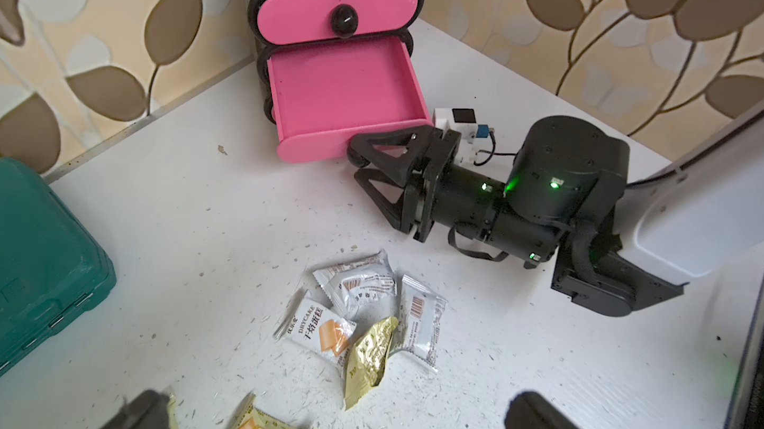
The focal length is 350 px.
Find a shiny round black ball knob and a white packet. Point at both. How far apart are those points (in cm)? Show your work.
Shiny round black ball knob: at (344, 15), depth ≈ 37.8 cm
White packet: at (422, 305), depth ≈ 36.5 cm
Offset across the image ≈ 29.9 cm
Depth offset = 37.8 - 36.5 = 1.3 cm
Distance = √(offset across the image² + depth offset²) = √(29.9² + 1.3²) = 29.9 cm
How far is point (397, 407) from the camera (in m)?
0.333
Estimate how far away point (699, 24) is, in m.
0.463
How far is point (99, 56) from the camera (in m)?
0.434
